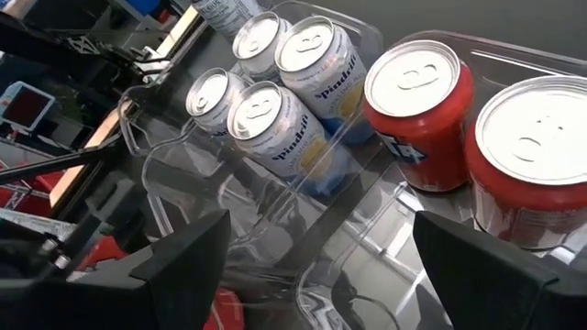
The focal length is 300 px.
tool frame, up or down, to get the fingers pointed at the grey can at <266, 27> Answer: Up
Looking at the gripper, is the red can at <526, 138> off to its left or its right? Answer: Right
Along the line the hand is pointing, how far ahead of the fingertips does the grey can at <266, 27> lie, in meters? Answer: Around 0.216 m
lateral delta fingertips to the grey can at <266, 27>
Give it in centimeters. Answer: Left: 3.8 cm
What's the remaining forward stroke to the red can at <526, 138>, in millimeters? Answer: Around 34 mm
